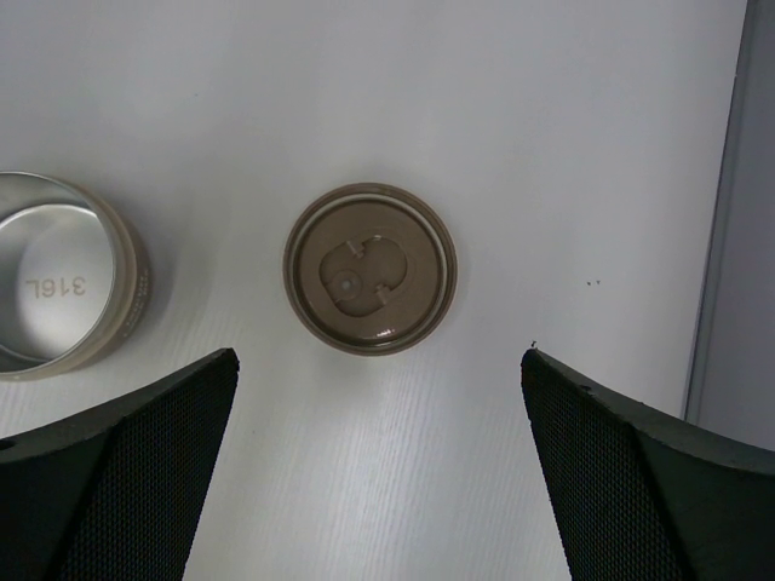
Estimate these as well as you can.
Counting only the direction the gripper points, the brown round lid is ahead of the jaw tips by 15.4 cm.
